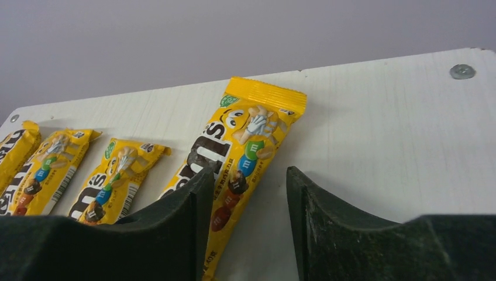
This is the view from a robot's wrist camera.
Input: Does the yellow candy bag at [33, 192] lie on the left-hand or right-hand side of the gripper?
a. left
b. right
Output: a.
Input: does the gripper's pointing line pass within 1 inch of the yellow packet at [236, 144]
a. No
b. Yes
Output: b.
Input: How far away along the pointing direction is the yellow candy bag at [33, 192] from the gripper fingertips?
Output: 11 millimeters
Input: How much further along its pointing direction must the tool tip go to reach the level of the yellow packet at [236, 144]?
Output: 11 millimeters
